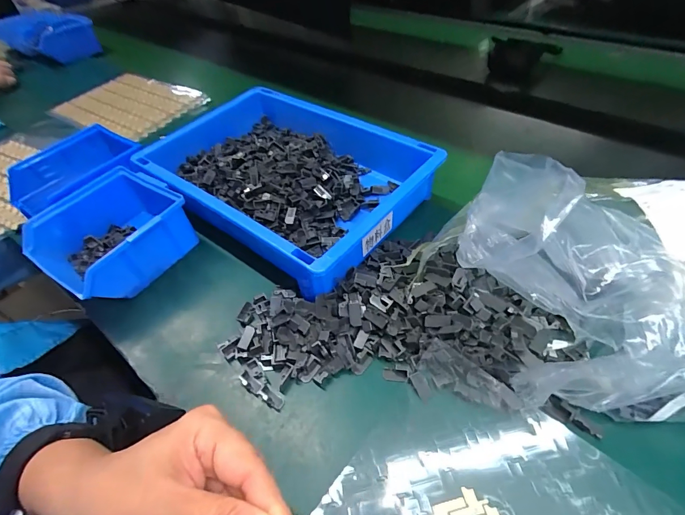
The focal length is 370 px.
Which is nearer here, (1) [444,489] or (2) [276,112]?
(1) [444,489]

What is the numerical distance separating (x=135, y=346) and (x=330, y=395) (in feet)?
0.63

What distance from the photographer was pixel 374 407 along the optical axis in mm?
298

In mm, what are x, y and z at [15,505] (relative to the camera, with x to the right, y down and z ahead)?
(-178, 135, 203)

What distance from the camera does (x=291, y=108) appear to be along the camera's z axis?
0.50 meters

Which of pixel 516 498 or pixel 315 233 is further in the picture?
pixel 315 233

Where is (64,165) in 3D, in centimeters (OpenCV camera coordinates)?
(-33.9, -11.1, 46.1)

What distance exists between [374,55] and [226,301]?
25.78 inches

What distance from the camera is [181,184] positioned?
398 millimetres

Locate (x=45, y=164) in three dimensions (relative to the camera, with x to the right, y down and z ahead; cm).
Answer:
(-36.2, -11.2, 46.1)

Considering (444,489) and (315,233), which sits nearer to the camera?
(444,489)

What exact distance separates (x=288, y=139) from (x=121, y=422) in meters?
0.37

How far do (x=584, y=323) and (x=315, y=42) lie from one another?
34.35 inches

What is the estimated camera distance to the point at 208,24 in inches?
37.95

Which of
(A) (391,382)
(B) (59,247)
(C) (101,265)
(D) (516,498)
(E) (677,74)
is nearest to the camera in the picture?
(D) (516,498)

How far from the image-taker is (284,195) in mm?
411

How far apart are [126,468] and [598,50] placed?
3.104 ft

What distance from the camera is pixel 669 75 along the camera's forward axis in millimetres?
622

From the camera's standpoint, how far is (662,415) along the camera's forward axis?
0.846ft

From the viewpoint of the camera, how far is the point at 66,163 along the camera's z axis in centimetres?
46.3

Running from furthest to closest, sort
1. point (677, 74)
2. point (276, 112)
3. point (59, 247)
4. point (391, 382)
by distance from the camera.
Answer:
point (677, 74) > point (276, 112) > point (59, 247) > point (391, 382)

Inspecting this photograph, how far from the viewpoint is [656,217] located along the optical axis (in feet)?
0.77

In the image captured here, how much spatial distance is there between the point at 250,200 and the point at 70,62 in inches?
28.67
